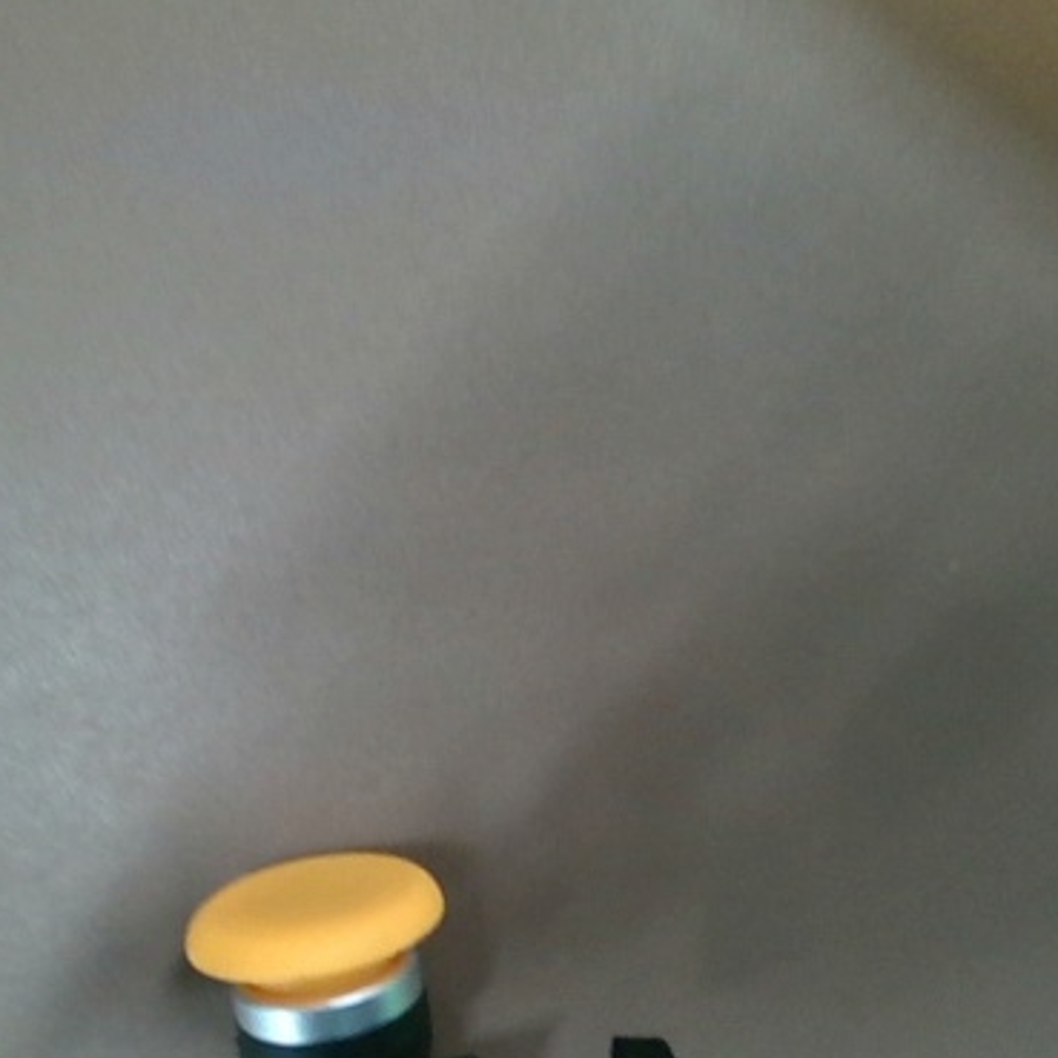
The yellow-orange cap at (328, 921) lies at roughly 152 mm from the camera.
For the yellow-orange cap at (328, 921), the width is 36 mm.
